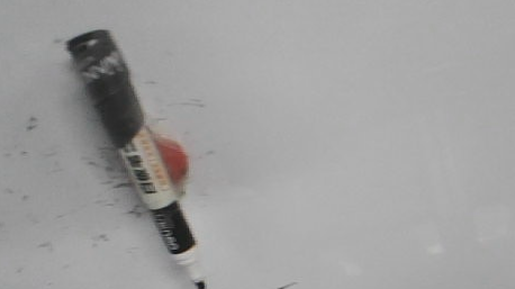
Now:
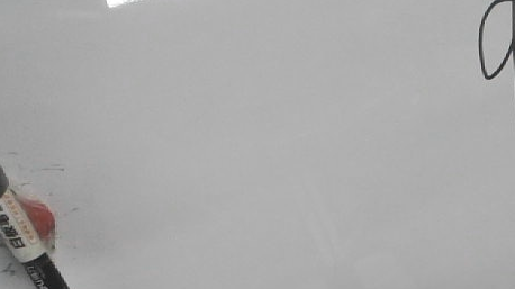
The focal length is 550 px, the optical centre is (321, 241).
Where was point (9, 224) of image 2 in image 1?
[142, 166]
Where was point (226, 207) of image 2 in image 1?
[372, 166]
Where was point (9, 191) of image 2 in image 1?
[144, 129]
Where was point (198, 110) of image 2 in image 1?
[360, 48]
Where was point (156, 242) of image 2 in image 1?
[290, 198]
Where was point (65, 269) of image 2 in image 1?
[194, 218]
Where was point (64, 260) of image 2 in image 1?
[194, 208]
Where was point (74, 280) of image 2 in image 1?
[201, 230]
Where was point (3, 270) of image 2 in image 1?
[129, 211]
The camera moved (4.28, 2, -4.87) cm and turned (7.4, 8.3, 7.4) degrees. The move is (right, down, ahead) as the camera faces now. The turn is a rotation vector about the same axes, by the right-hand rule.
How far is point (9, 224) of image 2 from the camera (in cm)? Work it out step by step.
In image 1: (142, 166)
Lens distortion: small
Without the rotation = (142, 166) rotated by (-7.4, -8.3, -7.4) degrees = (46, 265)
Disparity in y = 265 − 224 = 41 px
Pixels from centre = 265 − 241 = 24 px
Depth = (focal length × move down − pixels from centre × move ahead) ÷ disparity = (550 × 2 − 24 × (-4.87)) ÷ 41 = (1100 − (-116.88)) ÷ 41 = 1216.88 ÷ 41 = 29.7 cm
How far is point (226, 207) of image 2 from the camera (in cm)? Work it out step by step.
In image 1: (372, 166)
Lens distortion: small
Without the rotation = (372, 166) rotated by (-7.4, -8.3, -7.4) degrees = (287, 237)
Disparity in x = 287 − 226 = 61 px
Pixels from centre = 287 − 321 = -34 px
Depth = (focal length × move right − pixels from centre × move ahead) ÷ disparity = (550 × 4.28 − (-34) × (-4.87)) ÷ 61 = (2354 − 165.58) ÷ 61 = 2188.42 ÷ 61 = 35.9 cm
